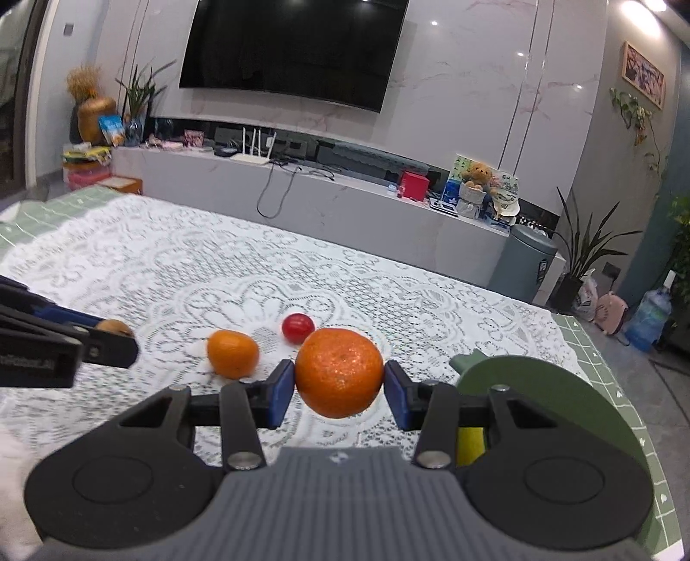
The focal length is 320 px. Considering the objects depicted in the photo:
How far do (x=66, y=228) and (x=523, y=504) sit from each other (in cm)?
63.2

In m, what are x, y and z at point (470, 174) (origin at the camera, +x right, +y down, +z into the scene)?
(0.698, -0.627, 1.565)

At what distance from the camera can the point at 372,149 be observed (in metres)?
1.677

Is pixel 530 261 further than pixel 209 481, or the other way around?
pixel 530 261

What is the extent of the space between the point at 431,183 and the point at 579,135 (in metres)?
1.007

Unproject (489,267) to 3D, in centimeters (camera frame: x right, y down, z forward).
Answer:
(77.2, -11.8, 155.2)

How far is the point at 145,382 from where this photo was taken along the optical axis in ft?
0.741

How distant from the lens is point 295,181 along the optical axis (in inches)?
60.23

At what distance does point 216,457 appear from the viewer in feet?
0.631

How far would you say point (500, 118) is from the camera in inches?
56.04

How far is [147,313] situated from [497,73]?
1.884 m

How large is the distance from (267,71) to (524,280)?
1676mm

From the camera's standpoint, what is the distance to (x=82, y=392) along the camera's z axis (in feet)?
0.629

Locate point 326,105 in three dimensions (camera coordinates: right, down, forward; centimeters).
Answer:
(-7.8, -100.6, 155.1)

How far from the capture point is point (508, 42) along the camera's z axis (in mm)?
1193

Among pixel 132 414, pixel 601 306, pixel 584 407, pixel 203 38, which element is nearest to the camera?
pixel 132 414

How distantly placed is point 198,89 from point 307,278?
1871 millimetres

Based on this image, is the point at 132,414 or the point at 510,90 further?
the point at 510,90

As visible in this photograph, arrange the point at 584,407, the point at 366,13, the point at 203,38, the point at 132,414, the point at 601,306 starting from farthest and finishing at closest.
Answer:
1. the point at 601,306
2. the point at 203,38
3. the point at 366,13
4. the point at 584,407
5. the point at 132,414

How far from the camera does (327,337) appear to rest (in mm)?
153

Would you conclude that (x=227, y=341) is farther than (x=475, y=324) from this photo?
No

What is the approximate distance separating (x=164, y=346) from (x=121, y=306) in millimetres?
86

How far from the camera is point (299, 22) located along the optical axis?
4.120 feet
